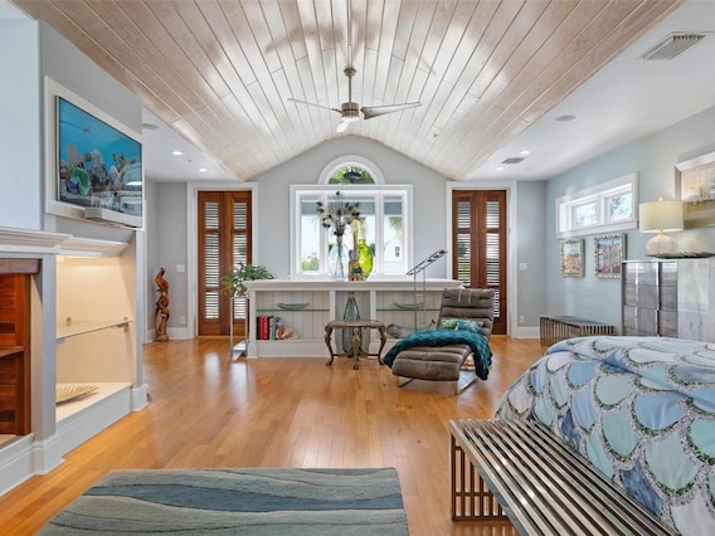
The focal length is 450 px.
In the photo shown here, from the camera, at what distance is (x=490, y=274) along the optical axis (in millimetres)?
7594

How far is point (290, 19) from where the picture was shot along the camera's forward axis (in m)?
3.51

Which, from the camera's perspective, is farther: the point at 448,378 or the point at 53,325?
the point at 448,378

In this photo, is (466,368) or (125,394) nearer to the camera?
(125,394)

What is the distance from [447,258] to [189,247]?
4255 millimetres

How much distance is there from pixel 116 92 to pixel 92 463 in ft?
8.44

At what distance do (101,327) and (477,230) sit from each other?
231 inches

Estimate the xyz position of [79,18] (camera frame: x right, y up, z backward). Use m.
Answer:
(-1.67, 1.50, -2.70)

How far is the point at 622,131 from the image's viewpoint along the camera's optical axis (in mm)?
4805

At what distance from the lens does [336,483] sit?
2.36 m

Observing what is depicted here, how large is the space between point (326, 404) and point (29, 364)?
2086 millimetres

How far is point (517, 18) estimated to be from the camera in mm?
3056

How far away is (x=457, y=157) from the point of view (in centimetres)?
638

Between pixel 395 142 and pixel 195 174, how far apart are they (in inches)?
123

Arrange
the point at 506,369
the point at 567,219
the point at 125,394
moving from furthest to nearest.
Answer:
the point at 567,219
the point at 506,369
the point at 125,394

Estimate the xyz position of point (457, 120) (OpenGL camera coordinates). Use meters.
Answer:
(1.14, 1.69, -5.21)

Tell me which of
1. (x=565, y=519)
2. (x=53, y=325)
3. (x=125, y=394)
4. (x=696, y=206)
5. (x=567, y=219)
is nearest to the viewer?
(x=565, y=519)

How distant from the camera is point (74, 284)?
144 inches

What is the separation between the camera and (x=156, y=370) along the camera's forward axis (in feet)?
16.6

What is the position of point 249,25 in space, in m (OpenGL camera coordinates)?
(-0.81, 1.82, -3.40)

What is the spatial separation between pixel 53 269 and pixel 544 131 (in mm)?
4539

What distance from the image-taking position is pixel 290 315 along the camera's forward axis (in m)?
5.87
